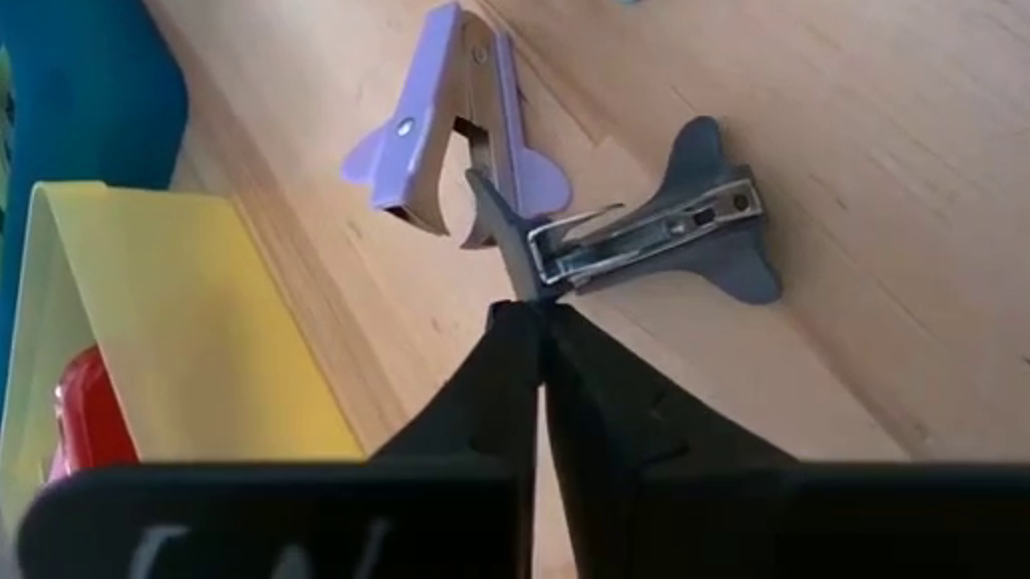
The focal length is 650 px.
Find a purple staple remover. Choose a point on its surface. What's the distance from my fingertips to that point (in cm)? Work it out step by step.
Where the fingertips would meet: at (544, 339), depth ≈ 11.0 cm
Purple staple remover: at (460, 98), depth ≈ 14.3 cm
Forward = object depth - fingertip depth = 14.3 - 11.0 = 3.3 cm
Right of the fingertips ≈ -1.5 cm
Down from the fingertips ≈ -4.7 cm
Total distance = √(forward² + right² + down²) = √(3.3² + (-1.5)² + (-4.7)²) = 5.9 cm
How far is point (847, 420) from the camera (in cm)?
11.4
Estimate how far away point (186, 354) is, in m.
0.209
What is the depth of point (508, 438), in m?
0.063
